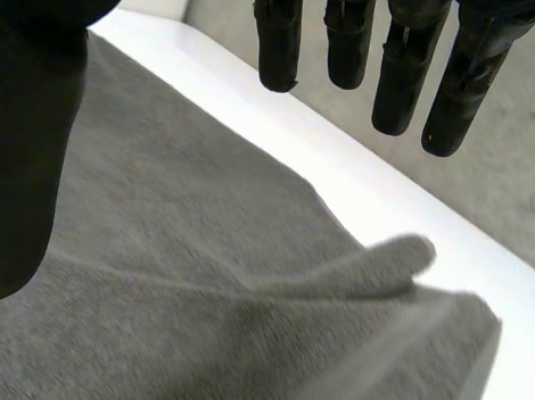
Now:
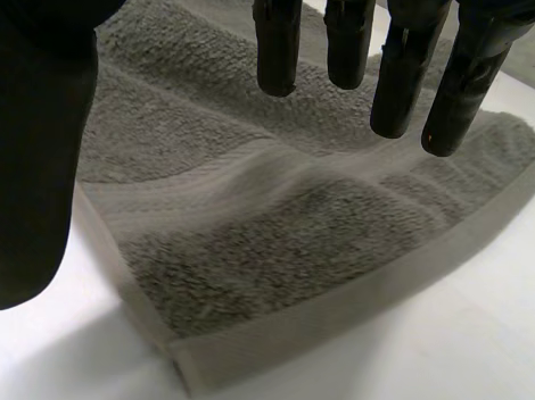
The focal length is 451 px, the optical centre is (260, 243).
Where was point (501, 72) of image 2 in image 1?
[480, 230]
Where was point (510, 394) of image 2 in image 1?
out of view
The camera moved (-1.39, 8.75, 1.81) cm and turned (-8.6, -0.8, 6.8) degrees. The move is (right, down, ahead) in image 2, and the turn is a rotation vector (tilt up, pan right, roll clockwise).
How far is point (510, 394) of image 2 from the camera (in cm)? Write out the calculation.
Same point in image 1: out of view, so can't triangulate
Estimated depth ≈ 18.3 cm
